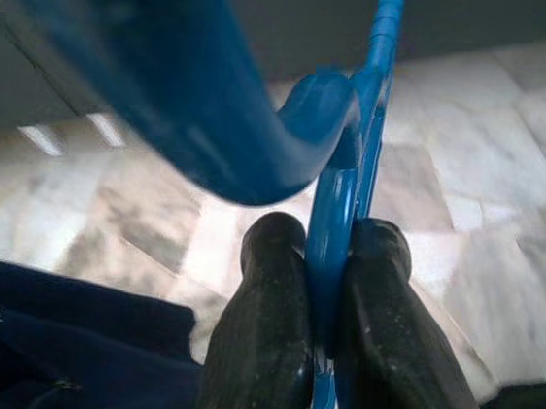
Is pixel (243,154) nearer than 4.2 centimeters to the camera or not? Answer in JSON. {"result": false}
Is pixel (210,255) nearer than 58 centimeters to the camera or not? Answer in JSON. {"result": false}
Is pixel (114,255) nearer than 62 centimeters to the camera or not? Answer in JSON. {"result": false}
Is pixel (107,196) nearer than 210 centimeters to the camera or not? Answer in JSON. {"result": true}
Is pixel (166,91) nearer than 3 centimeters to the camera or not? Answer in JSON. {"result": false}
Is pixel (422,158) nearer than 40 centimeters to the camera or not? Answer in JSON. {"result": false}
